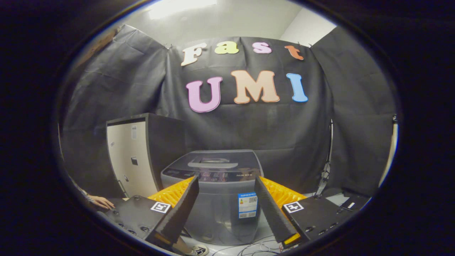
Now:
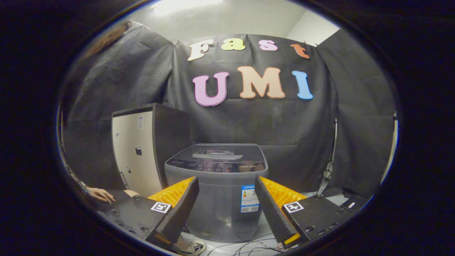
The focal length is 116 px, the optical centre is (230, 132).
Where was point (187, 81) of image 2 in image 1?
[181, 87]
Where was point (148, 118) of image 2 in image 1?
[141, 129]
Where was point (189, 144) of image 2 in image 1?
[184, 152]
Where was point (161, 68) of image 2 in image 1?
[154, 74]
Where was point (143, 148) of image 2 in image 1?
[138, 158]
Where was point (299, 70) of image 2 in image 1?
[294, 72]
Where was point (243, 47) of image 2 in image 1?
[236, 50]
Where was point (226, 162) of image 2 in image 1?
[222, 171]
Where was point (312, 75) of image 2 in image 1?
[306, 77]
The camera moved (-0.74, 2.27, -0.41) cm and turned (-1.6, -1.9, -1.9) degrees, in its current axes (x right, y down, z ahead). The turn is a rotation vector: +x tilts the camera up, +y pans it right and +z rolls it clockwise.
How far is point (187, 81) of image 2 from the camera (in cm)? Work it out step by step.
Match in image 1: (181, 87)
Lens distortion: too large to triangulate
Estimated depth ≈ 84.3 cm
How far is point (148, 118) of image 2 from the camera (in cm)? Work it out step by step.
Match in image 1: (141, 129)
Lens distortion: too large to triangulate
Estimated depth ≈ 32.3 cm
